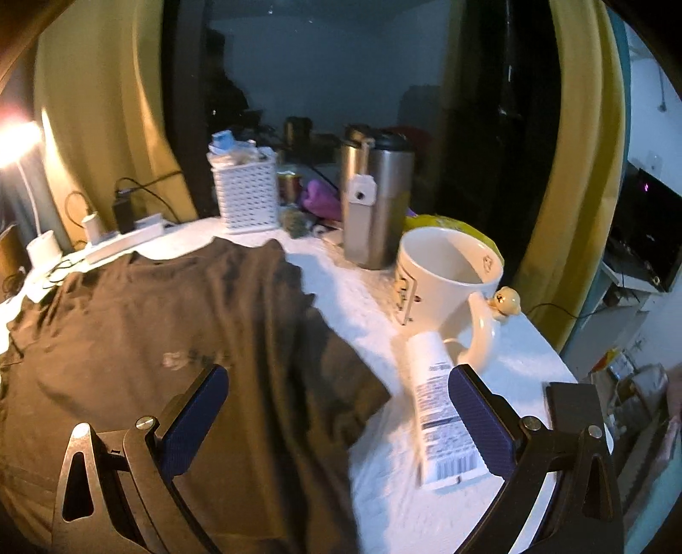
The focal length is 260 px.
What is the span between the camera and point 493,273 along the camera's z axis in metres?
0.206

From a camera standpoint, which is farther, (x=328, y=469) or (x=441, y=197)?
(x=441, y=197)

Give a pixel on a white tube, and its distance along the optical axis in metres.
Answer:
(443, 409), 0.158 metres

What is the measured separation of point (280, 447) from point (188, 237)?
0.396 metres

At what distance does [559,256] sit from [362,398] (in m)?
0.656

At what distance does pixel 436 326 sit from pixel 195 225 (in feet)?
1.485

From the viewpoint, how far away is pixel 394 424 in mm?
174

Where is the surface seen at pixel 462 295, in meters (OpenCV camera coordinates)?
(0.094, 0.002, 0.182)

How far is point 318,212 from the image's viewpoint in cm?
38.8

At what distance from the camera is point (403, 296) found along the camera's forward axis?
22.3cm

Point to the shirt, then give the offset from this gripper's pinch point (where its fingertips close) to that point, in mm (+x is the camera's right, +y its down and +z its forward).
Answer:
(171, 341), offset (-167, 12, 91)

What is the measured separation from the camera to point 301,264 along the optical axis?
332 mm

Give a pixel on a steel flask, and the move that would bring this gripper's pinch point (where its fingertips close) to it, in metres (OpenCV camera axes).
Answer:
(377, 200), offset (0.040, -0.130, 0.125)

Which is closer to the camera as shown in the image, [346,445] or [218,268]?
[346,445]

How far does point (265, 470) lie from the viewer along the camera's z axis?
135mm

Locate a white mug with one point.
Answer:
[448,277]

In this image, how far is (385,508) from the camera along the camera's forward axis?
0.410 feet

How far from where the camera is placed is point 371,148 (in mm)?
225

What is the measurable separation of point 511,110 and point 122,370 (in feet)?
3.103

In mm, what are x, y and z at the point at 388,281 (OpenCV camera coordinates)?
(60, -13, 309)

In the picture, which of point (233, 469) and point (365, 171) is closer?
point (233, 469)
